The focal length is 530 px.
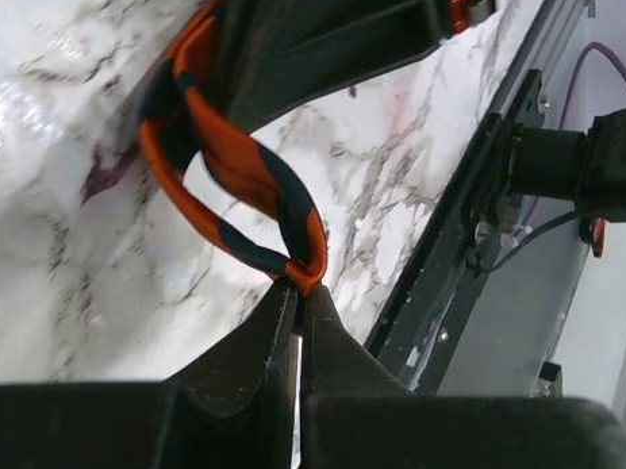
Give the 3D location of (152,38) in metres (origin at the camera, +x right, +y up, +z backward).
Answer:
(-0.054, 0.066, -0.178)

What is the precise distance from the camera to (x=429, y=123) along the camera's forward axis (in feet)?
1.18

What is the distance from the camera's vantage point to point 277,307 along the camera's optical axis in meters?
0.12

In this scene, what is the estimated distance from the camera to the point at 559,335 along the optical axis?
0.90 m

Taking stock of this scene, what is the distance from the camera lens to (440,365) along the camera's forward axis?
0.45 meters

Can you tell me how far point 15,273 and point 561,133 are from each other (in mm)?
449

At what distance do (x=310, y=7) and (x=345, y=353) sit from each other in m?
0.12

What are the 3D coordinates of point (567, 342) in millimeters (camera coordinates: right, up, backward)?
(1127, -479, -2319)

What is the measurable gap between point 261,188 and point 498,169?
1.165ft

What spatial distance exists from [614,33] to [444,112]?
1.430ft

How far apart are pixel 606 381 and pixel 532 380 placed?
1700 millimetres

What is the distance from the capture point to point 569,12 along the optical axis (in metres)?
0.59

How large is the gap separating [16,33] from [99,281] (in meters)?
0.08

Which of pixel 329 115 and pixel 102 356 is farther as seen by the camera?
pixel 329 115

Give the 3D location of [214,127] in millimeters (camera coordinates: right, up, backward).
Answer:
(-30, 32, -161)

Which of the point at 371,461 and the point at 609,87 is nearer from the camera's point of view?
the point at 371,461

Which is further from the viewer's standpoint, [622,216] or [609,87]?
[609,87]

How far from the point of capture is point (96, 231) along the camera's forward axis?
175mm

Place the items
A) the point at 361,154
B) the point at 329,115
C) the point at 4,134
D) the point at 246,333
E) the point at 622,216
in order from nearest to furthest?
the point at 246,333 → the point at 4,134 → the point at 329,115 → the point at 361,154 → the point at 622,216

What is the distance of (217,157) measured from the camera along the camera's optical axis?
0.17 meters

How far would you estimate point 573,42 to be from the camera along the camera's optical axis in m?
0.63

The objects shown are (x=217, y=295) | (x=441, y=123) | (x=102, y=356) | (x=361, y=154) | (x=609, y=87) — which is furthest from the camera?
(x=609, y=87)

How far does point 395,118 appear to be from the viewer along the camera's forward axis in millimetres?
322
